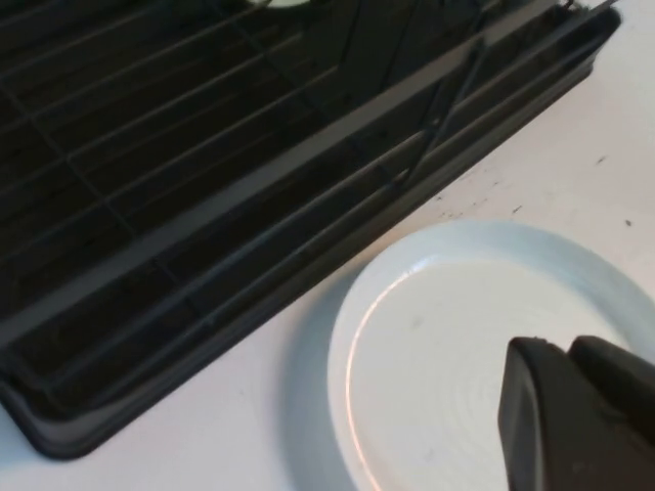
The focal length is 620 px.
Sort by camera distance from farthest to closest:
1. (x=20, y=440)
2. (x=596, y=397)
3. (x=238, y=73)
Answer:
(x=238, y=73)
(x=20, y=440)
(x=596, y=397)

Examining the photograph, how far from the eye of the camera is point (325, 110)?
0.370 metres

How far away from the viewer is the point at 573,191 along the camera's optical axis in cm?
38.6

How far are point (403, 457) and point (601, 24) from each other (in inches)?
12.29

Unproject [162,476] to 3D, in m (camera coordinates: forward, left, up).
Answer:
(0.271, 0.072, -0.097)

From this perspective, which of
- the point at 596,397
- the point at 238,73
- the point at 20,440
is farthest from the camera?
the point at 238,73

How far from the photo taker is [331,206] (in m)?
0.314

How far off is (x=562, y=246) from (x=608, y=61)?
0.186 m

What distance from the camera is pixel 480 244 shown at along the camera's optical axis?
1.140ft

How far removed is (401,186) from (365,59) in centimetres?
10.5

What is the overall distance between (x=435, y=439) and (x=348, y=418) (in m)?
0.045

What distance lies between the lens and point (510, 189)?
1.244ft

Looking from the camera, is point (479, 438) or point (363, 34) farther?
point (363, 34)

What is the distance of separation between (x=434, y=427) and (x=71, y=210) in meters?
0.211

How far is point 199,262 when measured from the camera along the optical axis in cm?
31.2

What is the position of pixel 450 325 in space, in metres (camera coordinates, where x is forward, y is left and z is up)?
(0.324, -0.063, -0.039)

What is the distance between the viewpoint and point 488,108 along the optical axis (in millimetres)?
370

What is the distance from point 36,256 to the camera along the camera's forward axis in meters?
0.305

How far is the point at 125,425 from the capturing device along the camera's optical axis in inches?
10.83

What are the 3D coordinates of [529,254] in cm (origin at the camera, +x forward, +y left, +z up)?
(34.8, -11.1, -0.1)

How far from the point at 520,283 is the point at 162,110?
224mm

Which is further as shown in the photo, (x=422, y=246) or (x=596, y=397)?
(x=422, y=246)
